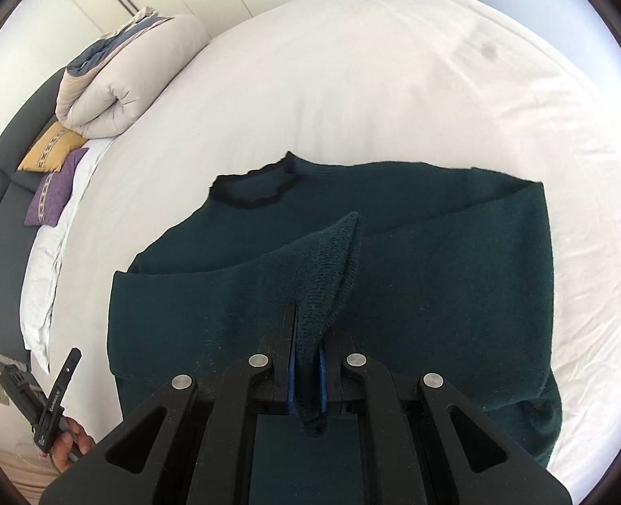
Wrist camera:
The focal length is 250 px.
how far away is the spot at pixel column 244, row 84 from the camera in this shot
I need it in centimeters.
Roughly 42.2 centimeters from the viewpoint.
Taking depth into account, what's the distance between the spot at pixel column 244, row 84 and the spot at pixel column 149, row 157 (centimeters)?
Just about 27.5 centimeters.
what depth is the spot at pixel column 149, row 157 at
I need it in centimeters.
47.6 centimeters from the camera.
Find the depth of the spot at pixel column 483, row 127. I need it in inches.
7.9 inches or so.
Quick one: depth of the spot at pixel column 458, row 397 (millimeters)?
Approximately 58 millimeters.
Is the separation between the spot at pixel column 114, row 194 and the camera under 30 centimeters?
No
